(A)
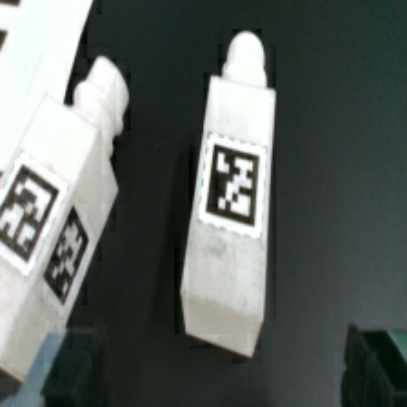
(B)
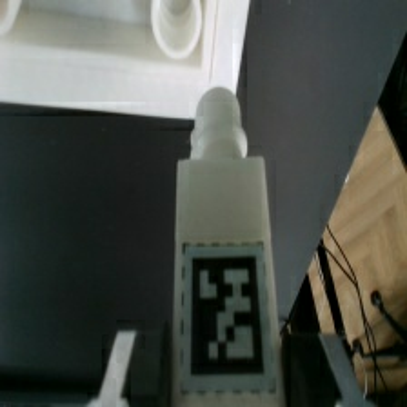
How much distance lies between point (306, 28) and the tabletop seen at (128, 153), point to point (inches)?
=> 6.6 inches
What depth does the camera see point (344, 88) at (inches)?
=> 10.4 inches
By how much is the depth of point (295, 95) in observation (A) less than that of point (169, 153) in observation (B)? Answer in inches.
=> 4.2 inches
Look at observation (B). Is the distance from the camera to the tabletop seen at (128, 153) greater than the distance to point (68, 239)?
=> No
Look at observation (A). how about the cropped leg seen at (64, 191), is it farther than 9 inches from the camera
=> No
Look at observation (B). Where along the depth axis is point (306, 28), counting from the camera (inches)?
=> 9.2 inches
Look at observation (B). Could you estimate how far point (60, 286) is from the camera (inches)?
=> 13.9 inches
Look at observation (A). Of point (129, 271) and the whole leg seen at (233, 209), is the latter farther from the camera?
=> No
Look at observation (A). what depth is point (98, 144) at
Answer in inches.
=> 5.1 inches
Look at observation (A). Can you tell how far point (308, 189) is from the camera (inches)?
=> 6.0 inches
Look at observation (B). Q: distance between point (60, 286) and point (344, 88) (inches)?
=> 13.3 inches
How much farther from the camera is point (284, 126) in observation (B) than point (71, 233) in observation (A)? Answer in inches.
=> 6.0 inches
